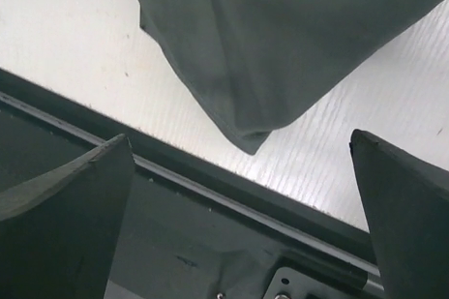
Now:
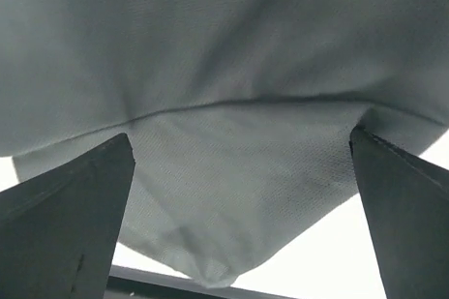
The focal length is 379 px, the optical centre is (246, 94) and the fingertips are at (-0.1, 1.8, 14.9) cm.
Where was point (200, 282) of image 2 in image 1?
[232, 129]
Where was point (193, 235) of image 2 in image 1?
[238, 85]
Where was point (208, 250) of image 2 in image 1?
[247, 100]
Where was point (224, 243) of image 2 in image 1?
[262, 96]
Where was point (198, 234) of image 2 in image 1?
[242, 85]
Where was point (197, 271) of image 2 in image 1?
[233, 117]
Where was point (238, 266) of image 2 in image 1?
[269, 122]
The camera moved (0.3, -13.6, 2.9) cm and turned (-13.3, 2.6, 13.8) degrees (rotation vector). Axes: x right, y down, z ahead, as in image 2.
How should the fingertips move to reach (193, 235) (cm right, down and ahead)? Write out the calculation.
Match in image 1: (238, 85)
Lens distortion: small
Corrected for the turn = (238, 85) rotated by (13.3, -2.6, -13.8) degrees = (207, 0)
Disparity in y = 0 - 235 = -235 px
Pixels from centre = 0 - 94 = -94 px
Depth = (focal length * move down - pixels from centre * move ahead) / disparity = (379 * (-13.6) - (-94) * 2.9) / (-235) = (-5154.4 - (-272.6)) / (-235) = -4881.8 / (-235) = 20.8 cm
Right of the camera = (x - centre x) * depth / focal length = (193 - 246) * 20.8 / 379 = -2.9 cm
Down from the camera = (y - centre y) * depth / focal length = (235 - 94) * 20.8 / 379 = 7.7 cm
From the fingertips = (right, down, depth) - fingertips = (-2.9, 7.7, 20.8) - (-0.1, 1.8, 14.9) = (-2.8, 5.9, 5.9) cm
Would closing now pinch that exact spot? no
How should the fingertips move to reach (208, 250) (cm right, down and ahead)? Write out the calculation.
Match in image 1: (247, 100)
Lens distortion: small
Corrected for the turn = (247, 100) rotated by (13.3, -2.6, -13.8) degrees = (220, 13)
Disparity in y = 13 - 250 = -237 px
Pixels from centre = 13 - 94 = -81 px
Depth = (focal length * move down - pixels from centre * move ahead) / disparity = (379 * (-13.6) - (-81) * 2.9) / (-237) = (-5154.4 - (-234.9)) / (-237) = -4919.5 / (-237) = 20.8 cm
Right of the camera = (x - centre x) * depth / focal length = (208 - 246) * 20.8 / 379 = -2.1 cm
Down from the camera = (y - centre y) * depth / focal length = (250 - 94) * 20.8 / 379 = 8.6 cm
From the fingertips = (right, down, depth) - fingertips = (-2.1, 8.6, 20.8) - (-0.1, 1.8, 14.9) = (-2.0, 6.8, 5.9) cm
Would closing now pinch that exact spot? no
